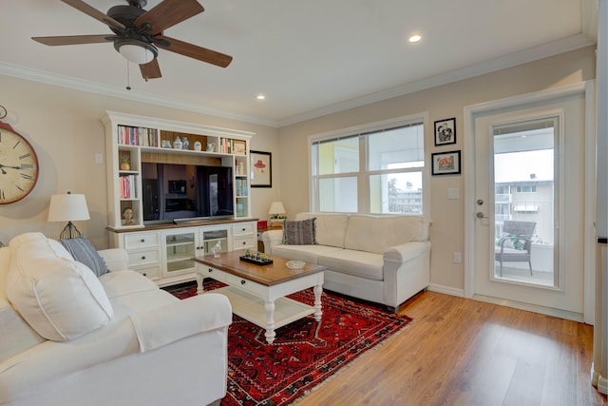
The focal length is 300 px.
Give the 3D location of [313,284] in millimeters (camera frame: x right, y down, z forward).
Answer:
(80, 722, 2619)

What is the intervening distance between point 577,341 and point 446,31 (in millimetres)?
2630

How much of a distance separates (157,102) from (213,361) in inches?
139

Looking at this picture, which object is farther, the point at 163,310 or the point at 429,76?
the point at 429,76

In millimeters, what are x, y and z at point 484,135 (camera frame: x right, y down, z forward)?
(1903, -713, 3131)

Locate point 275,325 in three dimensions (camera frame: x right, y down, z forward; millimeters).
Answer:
(-217, 951, 2299)

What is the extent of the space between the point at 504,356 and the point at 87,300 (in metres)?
2.56

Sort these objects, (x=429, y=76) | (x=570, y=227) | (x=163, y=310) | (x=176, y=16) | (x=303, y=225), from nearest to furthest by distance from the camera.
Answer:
1. (x=163, y=310)
2. (x=176, y=16)
3. (x=570, y=227)
4. (x=429, y=76)
5. (x=303, y=225)

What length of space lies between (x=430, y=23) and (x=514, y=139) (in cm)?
150

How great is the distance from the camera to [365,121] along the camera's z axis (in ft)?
13.5

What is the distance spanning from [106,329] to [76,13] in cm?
221

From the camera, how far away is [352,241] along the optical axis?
3.79 meters

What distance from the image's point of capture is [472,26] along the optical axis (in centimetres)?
237

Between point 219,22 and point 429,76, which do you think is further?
point 429,76

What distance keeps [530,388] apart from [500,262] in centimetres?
158

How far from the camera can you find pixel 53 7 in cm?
201

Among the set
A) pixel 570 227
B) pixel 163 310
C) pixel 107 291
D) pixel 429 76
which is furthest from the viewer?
pixel 429 76

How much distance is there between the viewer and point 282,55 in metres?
2.81

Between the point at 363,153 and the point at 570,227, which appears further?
the point at 363,153

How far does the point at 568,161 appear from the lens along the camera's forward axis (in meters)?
2.64

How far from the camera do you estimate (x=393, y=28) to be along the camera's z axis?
2.38m

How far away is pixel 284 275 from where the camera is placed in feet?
7.93

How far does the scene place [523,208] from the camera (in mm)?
2924
